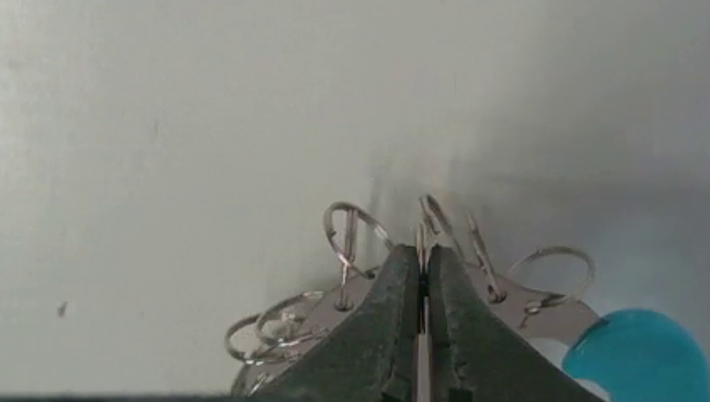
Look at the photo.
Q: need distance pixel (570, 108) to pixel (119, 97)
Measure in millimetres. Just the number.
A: 107
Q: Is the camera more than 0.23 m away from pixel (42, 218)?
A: No.
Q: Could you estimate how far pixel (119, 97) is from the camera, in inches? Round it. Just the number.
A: 7
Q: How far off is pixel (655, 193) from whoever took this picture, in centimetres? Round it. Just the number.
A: 19
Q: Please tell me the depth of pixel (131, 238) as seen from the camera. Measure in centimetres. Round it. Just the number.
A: 19
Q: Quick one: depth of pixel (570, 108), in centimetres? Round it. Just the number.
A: 17
